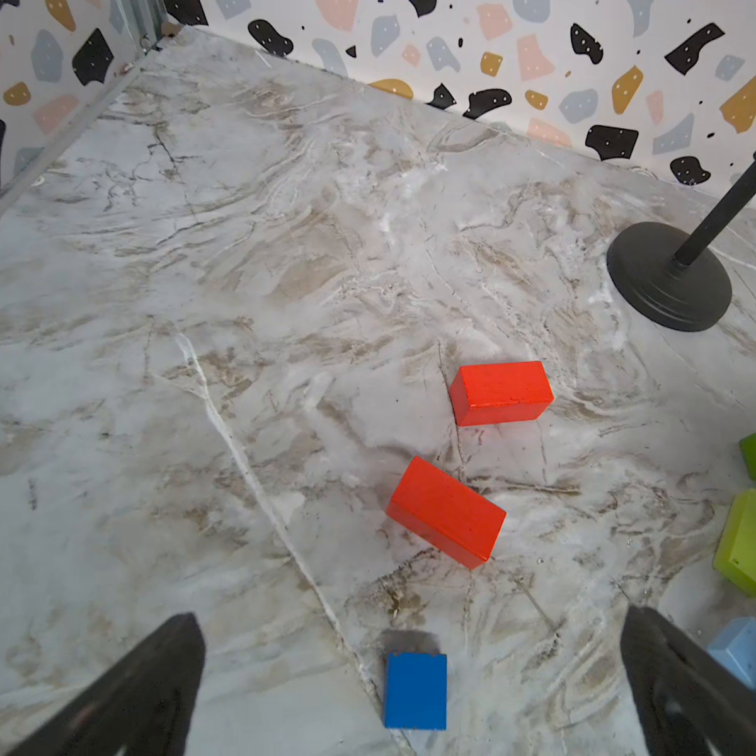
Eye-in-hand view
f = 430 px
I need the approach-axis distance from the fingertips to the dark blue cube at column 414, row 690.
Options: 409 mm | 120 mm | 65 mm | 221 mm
65 mm
